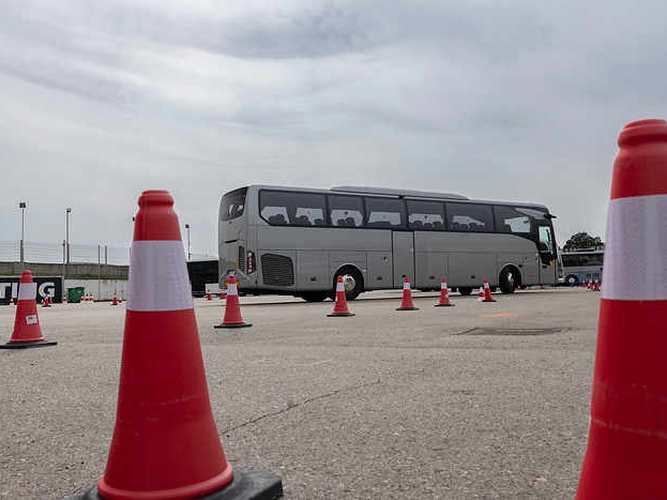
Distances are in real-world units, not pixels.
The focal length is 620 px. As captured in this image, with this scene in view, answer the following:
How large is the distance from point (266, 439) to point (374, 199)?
1871 centimetres

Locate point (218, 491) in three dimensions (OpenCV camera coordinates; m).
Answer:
(-0.38, 0.81, 2.07)

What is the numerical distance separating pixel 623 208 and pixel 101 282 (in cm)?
4053

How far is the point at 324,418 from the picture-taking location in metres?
3.35

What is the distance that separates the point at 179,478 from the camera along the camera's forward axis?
201 centimetres

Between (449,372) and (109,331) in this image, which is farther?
(109,331)

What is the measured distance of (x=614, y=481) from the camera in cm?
155

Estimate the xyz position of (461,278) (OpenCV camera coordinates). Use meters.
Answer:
(4.78, 1.08, 23.16)

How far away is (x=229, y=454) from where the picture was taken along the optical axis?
2730 mm

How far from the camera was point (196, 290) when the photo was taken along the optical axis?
126 ft

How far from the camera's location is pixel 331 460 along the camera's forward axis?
8.54 feet

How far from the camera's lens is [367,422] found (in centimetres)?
323

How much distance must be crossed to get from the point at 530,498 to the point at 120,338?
269 inches

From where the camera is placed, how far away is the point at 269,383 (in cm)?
446

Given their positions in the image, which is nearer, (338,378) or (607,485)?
(607,485)

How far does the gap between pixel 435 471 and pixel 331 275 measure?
17612 mm

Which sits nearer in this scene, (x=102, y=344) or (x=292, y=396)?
(x=292, y=396)

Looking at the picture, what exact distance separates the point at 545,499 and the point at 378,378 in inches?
96.5

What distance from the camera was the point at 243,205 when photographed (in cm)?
1893

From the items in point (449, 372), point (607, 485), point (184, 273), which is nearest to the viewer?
point (607, 485)

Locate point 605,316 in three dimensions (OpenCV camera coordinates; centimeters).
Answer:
(75, 18, 172)

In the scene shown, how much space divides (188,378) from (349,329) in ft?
22.2

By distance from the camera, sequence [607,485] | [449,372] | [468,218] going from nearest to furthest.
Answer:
[607,485] → [449,372] → [468,218]
